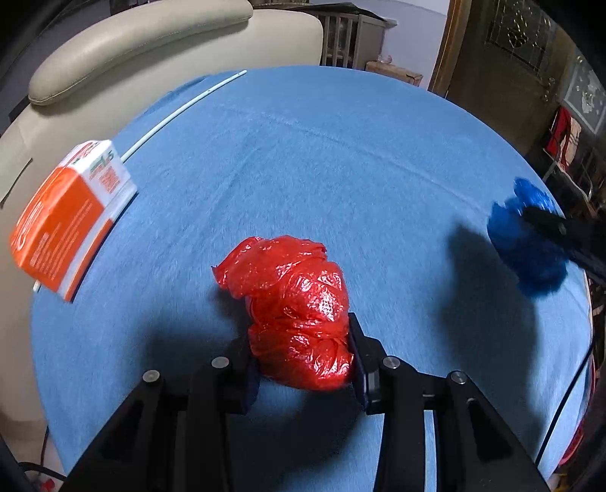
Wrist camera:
lens-to-spot at (123, 134) distance (mm)	243
3D dist the spot at (348, 328) to the spot at (138, 138) (mm)	342
camera-nearest of the spot at (315, 245) and the spot at (138, 138)	spot at (315, 245)
true distance the spot at (315, 245) to the spot at (228, 401) (mm)	78
depth reading for the spot at (252, 72) (mm)	367
spatial distance the spot at (123, 134) to the spot at (358, 365) (mm)	417
